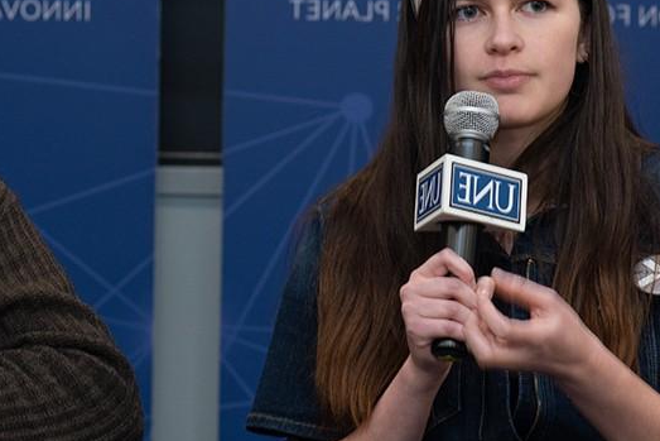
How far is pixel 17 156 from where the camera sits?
794 cm

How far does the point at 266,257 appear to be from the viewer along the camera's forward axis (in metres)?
7.92

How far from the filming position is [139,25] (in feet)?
25.8

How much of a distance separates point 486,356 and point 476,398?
768 millimetres

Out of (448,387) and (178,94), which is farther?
(178,94)

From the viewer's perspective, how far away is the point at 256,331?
7.92 meters

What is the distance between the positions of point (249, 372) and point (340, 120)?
563 millimetres

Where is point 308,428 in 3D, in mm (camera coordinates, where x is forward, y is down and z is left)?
(5326, 294, 30)

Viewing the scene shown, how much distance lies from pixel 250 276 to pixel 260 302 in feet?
0.20

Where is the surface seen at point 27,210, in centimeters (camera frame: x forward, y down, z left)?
(791, -2, 64)

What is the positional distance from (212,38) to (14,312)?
2.71 meters

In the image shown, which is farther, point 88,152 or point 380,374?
point 88,152

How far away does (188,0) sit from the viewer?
820 cm

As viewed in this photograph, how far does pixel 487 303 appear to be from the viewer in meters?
4.28

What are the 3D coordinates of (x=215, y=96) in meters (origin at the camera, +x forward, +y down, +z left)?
(8.21, -0.27, 0.25)

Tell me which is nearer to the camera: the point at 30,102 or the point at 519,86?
the point at 519,86

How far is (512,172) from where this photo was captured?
434cm

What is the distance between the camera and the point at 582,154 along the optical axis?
5.18 meters

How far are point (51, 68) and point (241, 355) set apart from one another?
724mm

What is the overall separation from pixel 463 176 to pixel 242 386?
3782 millimetres

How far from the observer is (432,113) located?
17.5ft
